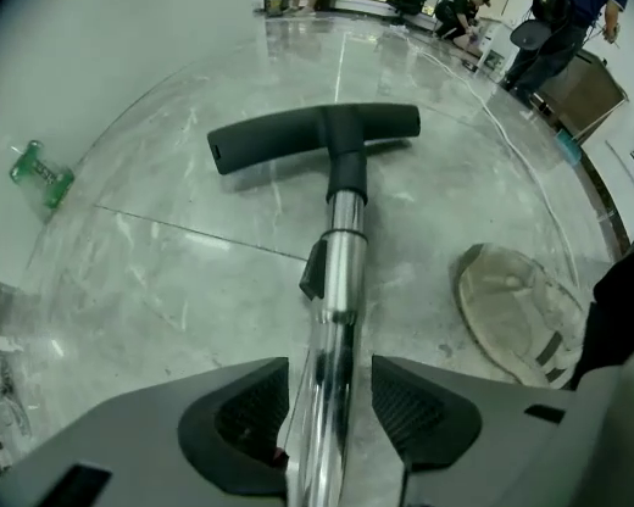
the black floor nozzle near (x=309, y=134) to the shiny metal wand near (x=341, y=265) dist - 142 millimeters.
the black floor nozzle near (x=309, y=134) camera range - 175 millimeters.
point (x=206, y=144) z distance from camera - 230 millimeters.
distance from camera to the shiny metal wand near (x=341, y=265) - 129 millimeters.
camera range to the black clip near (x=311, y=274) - 128 millimeters.
